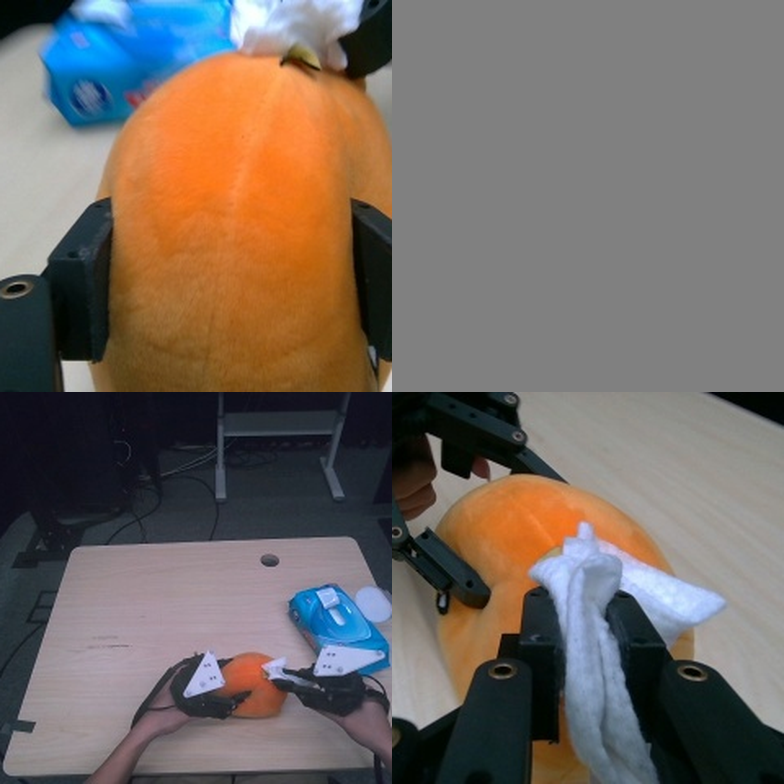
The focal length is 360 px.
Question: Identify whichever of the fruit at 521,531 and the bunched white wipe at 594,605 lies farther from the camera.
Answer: The fruit

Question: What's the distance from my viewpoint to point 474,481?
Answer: 356 mm

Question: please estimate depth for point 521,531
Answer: 125 mm

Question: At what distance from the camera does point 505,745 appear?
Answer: 50 mm

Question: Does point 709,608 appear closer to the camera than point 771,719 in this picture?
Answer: Yep

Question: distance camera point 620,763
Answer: 78 mm

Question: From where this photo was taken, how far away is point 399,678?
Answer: 203 mm

